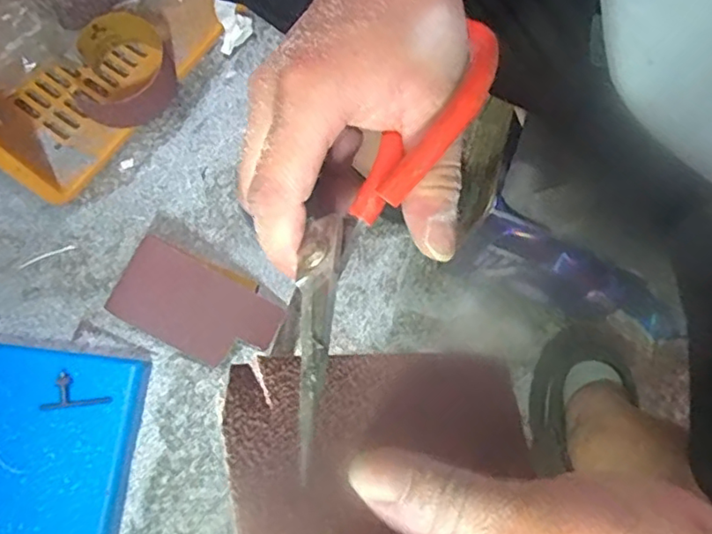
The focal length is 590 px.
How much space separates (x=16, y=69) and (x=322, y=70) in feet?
2.18

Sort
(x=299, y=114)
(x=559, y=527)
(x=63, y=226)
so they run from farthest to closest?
(x=63, y=226)
(x=299, y=114)
(x=559, y=527)

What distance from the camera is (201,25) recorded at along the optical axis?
812mm

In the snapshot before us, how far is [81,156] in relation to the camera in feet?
2.50

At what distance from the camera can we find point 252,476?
160mm

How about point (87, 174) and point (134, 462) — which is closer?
point (134, 462)

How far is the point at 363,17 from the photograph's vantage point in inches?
7.96

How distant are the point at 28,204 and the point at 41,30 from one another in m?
0.23

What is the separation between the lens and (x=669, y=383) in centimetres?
74.2

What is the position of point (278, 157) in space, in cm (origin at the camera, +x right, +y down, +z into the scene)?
(-2.7, -3.8, 19.7)

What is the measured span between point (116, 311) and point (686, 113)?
603 mm

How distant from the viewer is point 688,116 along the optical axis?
0.27 metres

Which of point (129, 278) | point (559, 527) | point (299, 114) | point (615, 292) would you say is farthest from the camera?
point (129, 278)

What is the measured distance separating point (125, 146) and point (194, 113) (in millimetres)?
105

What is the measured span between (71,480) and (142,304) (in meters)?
0.20

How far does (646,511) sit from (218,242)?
0.67m

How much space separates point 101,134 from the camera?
778 mm

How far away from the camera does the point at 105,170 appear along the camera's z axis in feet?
2.55

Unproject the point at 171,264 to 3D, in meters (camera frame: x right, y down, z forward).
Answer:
(-0.213, -0.004, 0.670)

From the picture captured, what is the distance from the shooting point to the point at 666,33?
259mm

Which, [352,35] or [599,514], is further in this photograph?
[352,35]

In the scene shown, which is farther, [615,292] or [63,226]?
[63,226]

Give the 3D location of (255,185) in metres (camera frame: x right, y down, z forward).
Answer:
(-0.035, -0.029, 0.203)
